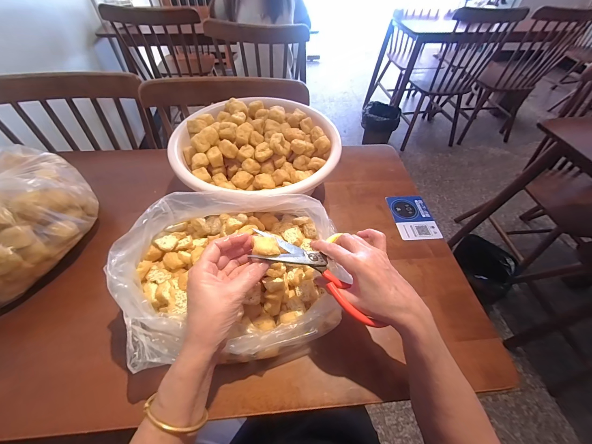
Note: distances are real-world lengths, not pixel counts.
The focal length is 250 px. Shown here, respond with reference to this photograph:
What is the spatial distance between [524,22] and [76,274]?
8.424ft

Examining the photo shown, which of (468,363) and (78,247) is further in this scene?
(78,247)

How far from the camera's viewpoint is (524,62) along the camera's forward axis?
1837 mm

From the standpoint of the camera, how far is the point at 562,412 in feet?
3.130

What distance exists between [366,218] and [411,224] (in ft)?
0.323

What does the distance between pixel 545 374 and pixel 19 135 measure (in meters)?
2.048

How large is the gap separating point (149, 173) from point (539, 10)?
2322 mm

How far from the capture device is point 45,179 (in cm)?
40.1

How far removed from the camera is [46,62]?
3.385ft

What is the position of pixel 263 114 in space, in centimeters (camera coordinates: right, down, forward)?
(-7.2, -24.1, 56.0)

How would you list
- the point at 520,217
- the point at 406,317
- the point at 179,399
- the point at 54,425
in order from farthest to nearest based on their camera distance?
the point at 520,217
the point at 54,425
the point at 406,317
the point at 179,399

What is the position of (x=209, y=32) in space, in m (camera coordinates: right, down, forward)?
(-0.381, -0.833, 1.093)

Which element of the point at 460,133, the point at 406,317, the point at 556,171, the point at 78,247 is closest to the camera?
the point at 406,317

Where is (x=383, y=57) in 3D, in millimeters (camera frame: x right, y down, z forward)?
(830, -1558, 2357)

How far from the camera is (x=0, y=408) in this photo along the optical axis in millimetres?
326

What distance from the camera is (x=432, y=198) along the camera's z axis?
1778mm

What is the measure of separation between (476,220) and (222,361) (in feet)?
4.867

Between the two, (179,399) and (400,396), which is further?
(400,396)

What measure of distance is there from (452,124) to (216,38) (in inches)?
80.83

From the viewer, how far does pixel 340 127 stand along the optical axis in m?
2.392

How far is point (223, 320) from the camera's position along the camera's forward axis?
0.249 metres

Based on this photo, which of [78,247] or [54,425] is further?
[78,247]

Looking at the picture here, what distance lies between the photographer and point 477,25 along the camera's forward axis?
1.572 metres
